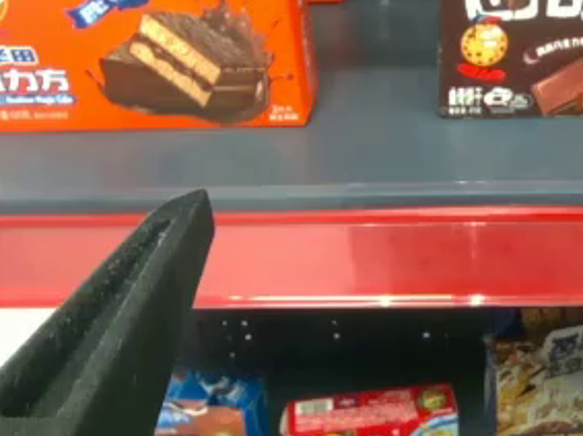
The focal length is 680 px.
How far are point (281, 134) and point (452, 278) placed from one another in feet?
0.375

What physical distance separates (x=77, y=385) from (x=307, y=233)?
195mm

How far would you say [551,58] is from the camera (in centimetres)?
30.5

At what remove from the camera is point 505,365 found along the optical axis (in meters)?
0.519

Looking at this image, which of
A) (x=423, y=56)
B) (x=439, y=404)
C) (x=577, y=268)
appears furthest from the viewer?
(x=439, y=404)

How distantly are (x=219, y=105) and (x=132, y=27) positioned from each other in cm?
4.9

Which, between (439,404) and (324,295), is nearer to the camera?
(324,295)

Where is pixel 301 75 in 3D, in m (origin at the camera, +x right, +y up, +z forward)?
(0.006, 0.066, 0.324)

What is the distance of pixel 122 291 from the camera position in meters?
0.106

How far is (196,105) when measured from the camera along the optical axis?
339 mm

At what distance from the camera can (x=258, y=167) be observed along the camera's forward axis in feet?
1.021

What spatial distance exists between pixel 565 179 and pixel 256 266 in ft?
0.446

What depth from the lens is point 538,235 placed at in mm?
263

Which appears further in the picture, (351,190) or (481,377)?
(481,377)

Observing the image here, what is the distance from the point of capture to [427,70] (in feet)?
1.237

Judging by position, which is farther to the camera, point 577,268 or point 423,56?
point 423,56

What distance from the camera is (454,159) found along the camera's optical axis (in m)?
0.300

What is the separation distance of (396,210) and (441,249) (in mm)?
24

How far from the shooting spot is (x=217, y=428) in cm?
58.6

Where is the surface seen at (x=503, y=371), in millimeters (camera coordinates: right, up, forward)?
(171, -125, 523)

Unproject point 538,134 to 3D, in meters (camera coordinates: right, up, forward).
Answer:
(0.117, 0.040, 0.310)

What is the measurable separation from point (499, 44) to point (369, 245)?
116 millimetres

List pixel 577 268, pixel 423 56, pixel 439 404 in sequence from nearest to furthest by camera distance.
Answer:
pixel 577 268 < pixel 423 56 < pixel 439 404
